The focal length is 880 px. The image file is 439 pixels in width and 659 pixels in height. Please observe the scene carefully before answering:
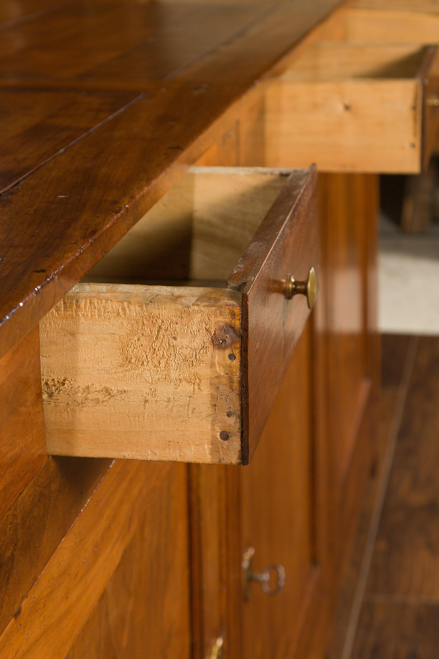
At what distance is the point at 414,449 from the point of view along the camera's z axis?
2439 mm

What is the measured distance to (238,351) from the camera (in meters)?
0.50

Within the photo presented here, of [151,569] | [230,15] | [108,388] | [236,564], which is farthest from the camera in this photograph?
[230,15]

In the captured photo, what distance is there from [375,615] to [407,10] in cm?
119

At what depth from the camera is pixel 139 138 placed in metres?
0.68

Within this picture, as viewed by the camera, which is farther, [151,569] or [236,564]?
[236,564]

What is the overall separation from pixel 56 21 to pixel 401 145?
1.92 feet

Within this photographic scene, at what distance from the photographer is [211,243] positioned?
0.77 metres

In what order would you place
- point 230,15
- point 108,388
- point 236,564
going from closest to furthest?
1. point 108,388
2. point 236,564
3. point 230,15

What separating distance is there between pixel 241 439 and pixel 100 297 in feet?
0.38

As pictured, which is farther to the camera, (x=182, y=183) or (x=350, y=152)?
(x=350, y=152)

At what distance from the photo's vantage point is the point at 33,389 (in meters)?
0.50

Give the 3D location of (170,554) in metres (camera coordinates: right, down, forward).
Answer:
(-0.04, 0.20, 0.79)

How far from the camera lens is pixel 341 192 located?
1.61 m

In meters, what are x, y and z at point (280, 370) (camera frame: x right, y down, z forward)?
(0.04, 0.03, 0.63)

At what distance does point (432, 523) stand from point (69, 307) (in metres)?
1.79

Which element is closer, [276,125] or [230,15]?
[276,125]

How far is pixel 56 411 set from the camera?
0.52 m

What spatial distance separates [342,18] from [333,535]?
3.14 feet

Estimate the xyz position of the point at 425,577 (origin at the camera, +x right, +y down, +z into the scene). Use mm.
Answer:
(454, 544, 1948)

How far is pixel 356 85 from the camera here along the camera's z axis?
102 centimetres

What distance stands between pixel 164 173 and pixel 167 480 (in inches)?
11.7

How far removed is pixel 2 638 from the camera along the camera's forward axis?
50 cm
